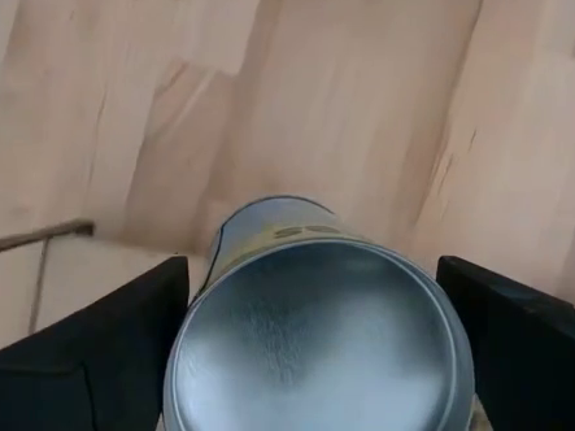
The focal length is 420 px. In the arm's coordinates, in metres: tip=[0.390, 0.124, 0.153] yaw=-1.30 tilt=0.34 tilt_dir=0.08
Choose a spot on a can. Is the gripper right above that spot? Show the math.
Can: pixel (321, 347)
Spot straight below the gripper: (318, 271)
Error right in the image ~ 0.000 m
Error up in the image ~ -0.016 m
Image right, in the arm's axes = (cos(yaw), sin(yaw)) = (cos(-1.30), sin(-1.30)) = (0.267, -0.964)
Image up, in the arm's axes = (-sin(yaw), cos(yaw)) = (0.964, 0.267)
Move = error right * image right + error up * image up = 0.000 * (0.267, -0.964) + (-0.016) * (0.964, 0.267) = (-0.015, -0.004) m
New position = tip + move = (0.390, 0.124) + (-0.015, -0.004) = (0.375, 0.120) m
Distance to move = sqrt((-0.015)**2 + (-0.004)**2) = 0.016 m
Lined up (within 0.02 m)? 0.016 < 0.02, so yes
